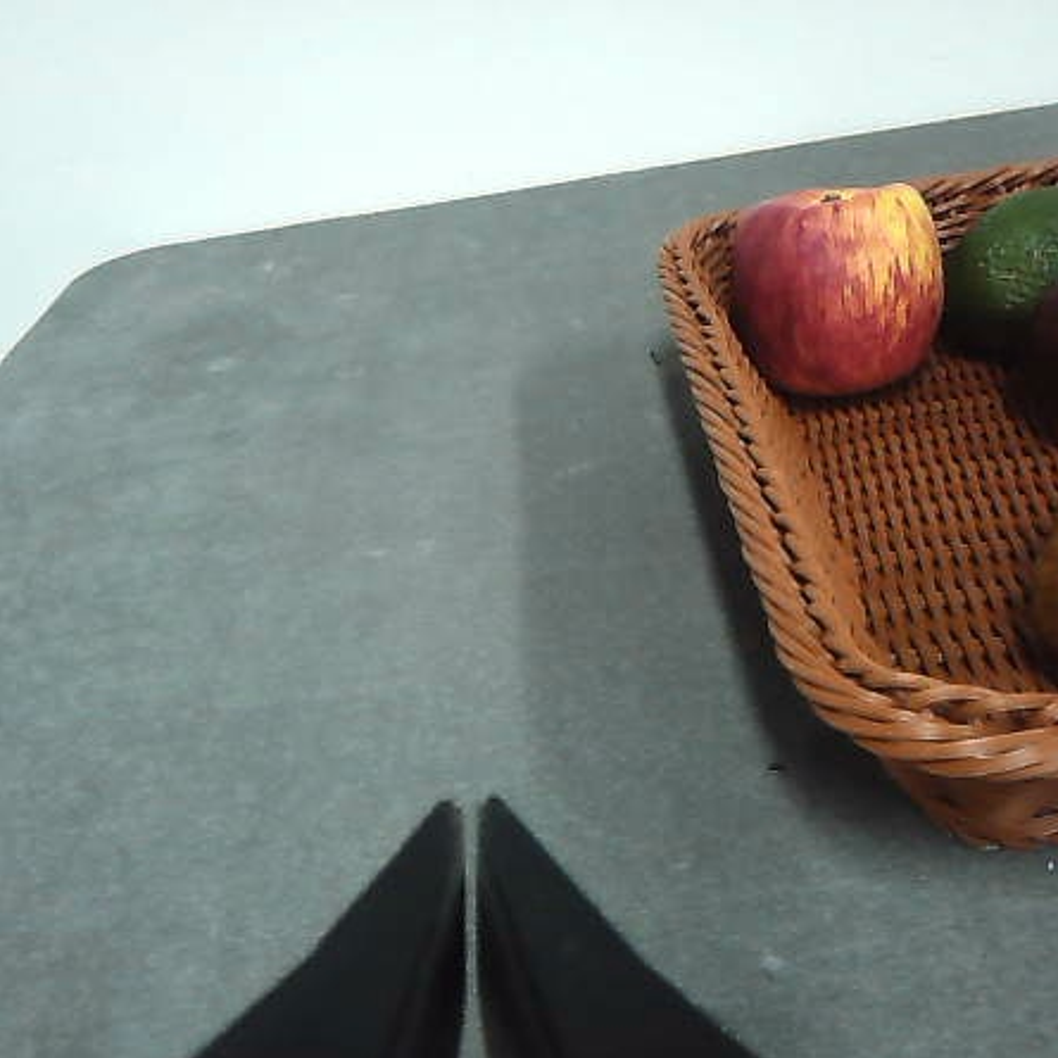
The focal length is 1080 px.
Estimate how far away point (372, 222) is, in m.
0.70
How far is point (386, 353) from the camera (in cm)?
52.0
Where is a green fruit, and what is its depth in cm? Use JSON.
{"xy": [1049, 231], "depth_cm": 36.4}
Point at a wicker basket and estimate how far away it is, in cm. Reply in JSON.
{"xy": [895, 505], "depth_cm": 33.6}
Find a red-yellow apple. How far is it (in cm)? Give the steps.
Pixel: (838, 267)
Edge pixels: (831, 187), (844, 394)
Apparent size = sqrt((844 - 831)^2 + (394 - 187)^2) = 207 px
True size: about 6.9 cm
Depth = focal length * true size / apparent size = 1080 * 6.9 / 207 = 36.0 cm
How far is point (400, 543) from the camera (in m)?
0.38
